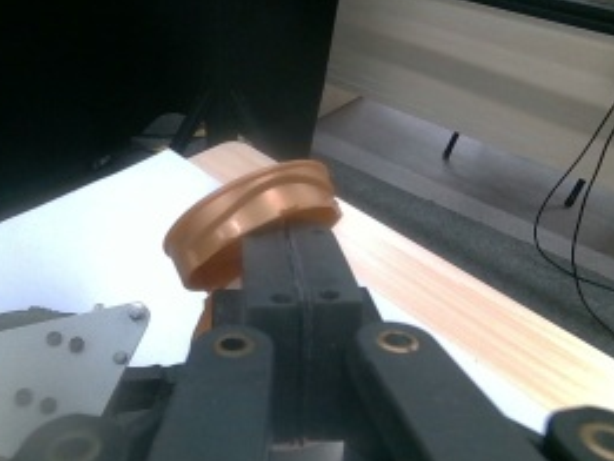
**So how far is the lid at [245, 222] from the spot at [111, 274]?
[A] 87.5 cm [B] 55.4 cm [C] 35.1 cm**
C

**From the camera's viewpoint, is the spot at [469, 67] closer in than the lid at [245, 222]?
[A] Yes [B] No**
B

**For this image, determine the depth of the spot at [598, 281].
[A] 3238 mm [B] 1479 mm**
B

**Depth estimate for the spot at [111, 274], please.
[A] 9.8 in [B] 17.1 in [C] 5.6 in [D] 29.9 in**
B

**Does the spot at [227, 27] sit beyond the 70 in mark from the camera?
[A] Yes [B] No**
B

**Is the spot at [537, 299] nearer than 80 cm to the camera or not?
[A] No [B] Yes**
A

